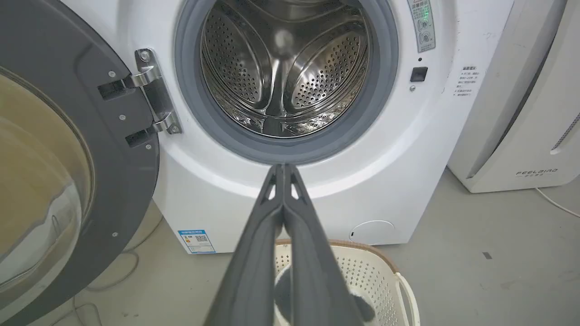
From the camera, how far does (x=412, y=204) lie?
0.50 m

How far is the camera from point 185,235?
21.93 inches

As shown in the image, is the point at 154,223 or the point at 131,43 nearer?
the point at 131,43

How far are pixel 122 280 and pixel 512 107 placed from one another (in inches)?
46.03

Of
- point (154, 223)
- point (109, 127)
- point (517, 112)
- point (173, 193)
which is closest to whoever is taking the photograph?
point (109, 127)

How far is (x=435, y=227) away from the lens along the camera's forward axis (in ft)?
2.16

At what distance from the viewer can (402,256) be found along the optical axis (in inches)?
23.42

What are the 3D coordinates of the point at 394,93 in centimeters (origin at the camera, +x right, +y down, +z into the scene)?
(17.6, -10.5, 36.0)

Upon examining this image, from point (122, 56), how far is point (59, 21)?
8.4 cm

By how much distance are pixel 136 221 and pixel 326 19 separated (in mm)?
684

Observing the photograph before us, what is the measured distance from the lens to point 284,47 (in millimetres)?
682

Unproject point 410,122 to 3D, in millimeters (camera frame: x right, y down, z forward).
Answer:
(220, -61, 391)

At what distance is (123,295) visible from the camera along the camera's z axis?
56.4 cm

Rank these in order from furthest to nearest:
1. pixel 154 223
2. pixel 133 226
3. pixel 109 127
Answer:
pixel 154 223 > pixel 133 226 > pixel 109 127

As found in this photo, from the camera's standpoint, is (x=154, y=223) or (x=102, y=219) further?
(x=154, y=223)

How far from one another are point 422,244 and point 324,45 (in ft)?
2.15

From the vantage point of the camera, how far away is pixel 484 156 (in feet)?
2.21

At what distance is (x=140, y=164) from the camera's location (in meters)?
0.34

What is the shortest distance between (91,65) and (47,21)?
0.06 metres

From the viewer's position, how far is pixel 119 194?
33.1 cm

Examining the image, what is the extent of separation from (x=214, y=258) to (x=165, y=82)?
0.50 metres

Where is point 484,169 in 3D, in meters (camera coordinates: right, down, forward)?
(0.619, 0.038, 0.672)

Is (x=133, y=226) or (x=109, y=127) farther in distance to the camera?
(x=133, y=226)
